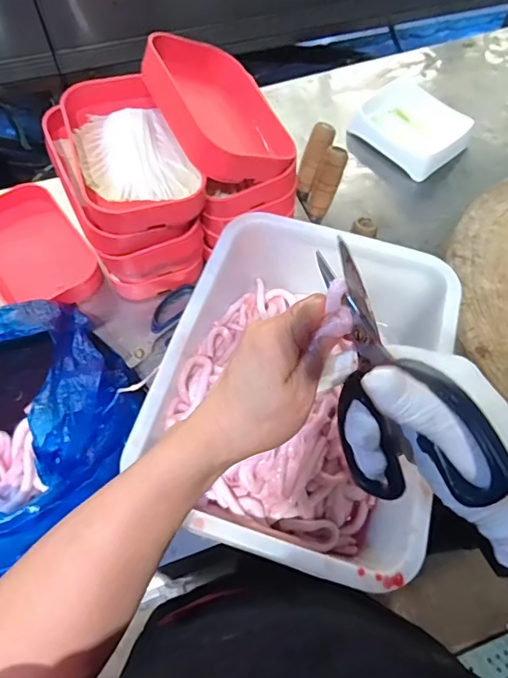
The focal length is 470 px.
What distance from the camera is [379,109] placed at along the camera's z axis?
776mm

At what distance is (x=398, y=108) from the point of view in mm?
762

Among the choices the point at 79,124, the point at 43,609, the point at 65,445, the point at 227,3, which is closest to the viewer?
the point at 43,609

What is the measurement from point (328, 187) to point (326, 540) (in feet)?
1.430

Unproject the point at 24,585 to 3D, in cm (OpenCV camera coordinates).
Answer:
(-12.5, 13.4, 25.7)

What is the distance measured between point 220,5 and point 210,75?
1122mm

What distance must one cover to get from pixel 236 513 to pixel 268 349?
0.649 feet

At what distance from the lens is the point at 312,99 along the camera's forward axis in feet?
2.820

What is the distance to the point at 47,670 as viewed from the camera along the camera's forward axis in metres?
0.250

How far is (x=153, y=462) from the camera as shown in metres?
0.287

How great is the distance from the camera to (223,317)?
55.1cm

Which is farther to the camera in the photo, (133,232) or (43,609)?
(133,232)

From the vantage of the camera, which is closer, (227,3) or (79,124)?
(79,124)

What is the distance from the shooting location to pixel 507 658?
437mm

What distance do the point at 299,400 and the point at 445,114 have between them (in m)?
0.649

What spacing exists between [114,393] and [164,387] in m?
0.072

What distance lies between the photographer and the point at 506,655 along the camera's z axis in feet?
1.438

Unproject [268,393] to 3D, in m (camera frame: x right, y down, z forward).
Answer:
(0.008, 0.032, 0.279)

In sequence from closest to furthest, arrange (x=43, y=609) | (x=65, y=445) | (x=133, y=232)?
(x=43, y=609) → (x=65, y=445) → (x=133, y=232)

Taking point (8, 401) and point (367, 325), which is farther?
point (8, 401)

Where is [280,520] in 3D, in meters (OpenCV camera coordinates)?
(0.024, 0.166, 0.434)

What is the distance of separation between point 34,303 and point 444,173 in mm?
614

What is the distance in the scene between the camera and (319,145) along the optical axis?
639mm
